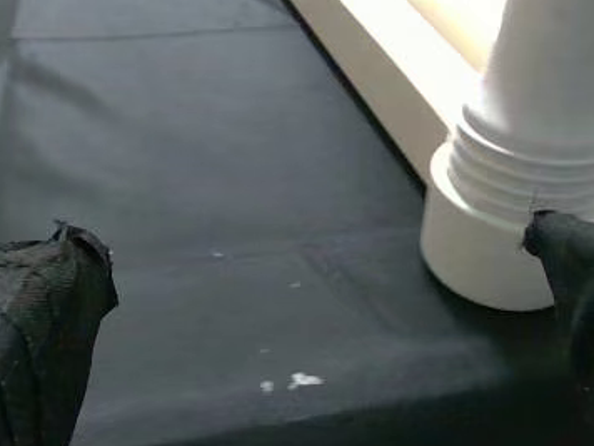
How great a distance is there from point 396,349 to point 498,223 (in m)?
0.051

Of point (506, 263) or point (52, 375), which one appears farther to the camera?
point (506, 263)

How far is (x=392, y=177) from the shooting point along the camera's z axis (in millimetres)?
293

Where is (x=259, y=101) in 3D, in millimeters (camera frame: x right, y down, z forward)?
(-20, -62, 339)

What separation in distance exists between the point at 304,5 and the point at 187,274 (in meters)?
0.226

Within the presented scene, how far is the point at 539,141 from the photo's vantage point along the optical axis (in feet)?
0.634

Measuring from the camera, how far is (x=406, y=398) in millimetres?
205

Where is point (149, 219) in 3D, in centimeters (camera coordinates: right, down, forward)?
(-5.9, -0.1, 26.3)

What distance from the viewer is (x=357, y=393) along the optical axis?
205 mm

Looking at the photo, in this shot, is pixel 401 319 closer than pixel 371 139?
Yes

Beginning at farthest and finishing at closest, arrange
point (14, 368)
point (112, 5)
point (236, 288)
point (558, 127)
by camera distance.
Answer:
point (112, 5)
point (236, 288)
point (558, 127)
point (14, 368)

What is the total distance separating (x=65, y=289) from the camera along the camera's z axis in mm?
84

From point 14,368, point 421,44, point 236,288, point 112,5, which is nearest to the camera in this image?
point 14,368

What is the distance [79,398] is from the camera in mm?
90

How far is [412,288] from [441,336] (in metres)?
0.023

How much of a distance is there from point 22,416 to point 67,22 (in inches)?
14.79

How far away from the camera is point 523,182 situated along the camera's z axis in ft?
0.661

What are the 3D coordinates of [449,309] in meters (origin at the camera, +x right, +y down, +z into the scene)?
(0.051, 0.029, 0.231)

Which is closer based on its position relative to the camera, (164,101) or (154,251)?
(154,251)

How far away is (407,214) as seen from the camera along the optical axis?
0.273 meters

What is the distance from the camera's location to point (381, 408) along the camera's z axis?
203mm

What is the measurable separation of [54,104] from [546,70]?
0.239 meters

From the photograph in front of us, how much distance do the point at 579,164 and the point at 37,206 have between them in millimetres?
200
